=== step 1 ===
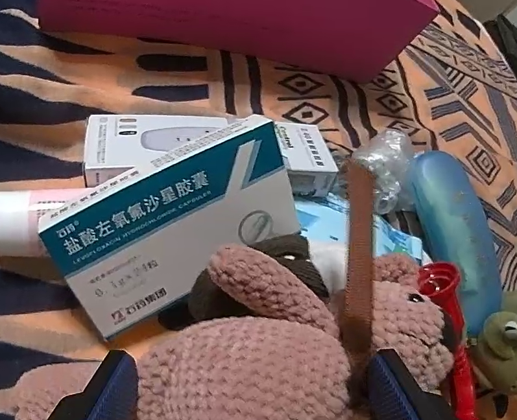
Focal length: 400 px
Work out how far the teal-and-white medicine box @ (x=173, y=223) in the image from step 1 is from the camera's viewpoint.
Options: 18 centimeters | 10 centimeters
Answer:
18 centimeters
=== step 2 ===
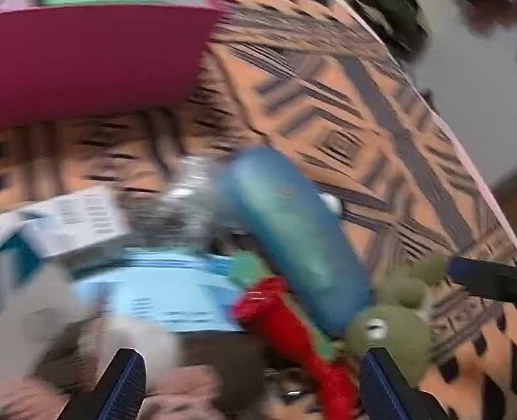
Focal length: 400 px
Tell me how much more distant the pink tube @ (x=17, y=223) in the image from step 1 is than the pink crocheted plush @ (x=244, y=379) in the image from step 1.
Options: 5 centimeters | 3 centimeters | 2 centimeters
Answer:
5 centimeters
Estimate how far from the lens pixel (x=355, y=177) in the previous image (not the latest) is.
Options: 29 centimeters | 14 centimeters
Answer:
14 centimeters
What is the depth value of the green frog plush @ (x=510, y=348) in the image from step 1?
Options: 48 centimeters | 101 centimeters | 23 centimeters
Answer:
23 centimeters
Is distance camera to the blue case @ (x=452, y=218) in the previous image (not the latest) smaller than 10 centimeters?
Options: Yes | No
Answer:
No
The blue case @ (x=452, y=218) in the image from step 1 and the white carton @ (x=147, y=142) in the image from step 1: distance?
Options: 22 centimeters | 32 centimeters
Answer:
22 centimeters
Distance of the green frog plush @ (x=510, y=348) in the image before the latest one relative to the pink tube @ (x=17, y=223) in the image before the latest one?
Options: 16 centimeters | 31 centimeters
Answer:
31 centimeters
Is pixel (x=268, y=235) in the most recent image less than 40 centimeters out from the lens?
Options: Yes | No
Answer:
Yes
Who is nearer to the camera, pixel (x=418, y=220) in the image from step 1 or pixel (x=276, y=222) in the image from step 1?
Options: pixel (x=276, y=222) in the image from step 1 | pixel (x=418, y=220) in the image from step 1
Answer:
pixel (x=276, y=222) in the image from step 1
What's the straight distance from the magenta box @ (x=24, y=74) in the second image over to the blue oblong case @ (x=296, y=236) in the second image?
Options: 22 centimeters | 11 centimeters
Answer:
22 centimeters
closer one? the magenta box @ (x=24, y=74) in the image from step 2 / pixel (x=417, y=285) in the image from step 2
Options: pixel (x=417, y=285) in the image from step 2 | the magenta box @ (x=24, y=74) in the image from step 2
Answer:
the magenta box @ (x=24, y=74) in the image from step 2
